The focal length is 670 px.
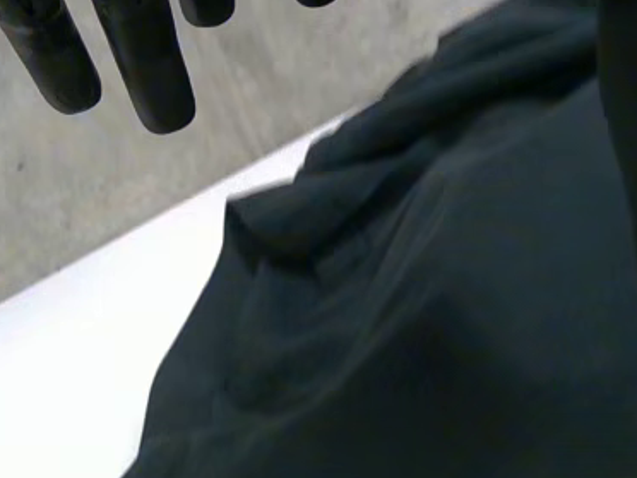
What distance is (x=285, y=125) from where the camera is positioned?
2.361ft

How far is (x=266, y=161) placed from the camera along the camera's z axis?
2.344ft

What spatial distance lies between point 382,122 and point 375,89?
0.470 m

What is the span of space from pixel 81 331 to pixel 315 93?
352 mm

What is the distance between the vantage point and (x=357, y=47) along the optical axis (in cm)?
73.4

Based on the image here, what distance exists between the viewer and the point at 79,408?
45.4 cm

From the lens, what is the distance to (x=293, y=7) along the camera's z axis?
693 millimetres

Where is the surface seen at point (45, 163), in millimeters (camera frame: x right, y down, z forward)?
(-250, -69, 623)

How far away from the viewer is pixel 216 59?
67.2cm

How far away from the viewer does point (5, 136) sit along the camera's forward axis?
60.5 centimetres

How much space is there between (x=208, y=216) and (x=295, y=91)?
0.562 ft

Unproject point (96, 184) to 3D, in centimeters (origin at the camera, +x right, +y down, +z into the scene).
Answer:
(-21.1, -5.2, 64.7)

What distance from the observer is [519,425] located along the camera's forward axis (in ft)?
0.703

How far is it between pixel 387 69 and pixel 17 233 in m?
0.421

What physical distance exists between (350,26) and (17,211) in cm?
38.4

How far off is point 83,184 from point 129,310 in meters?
0.164

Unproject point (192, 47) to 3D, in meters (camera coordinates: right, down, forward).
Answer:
(-0.121, -0.186, 0.660)

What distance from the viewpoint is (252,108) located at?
27.54 inches
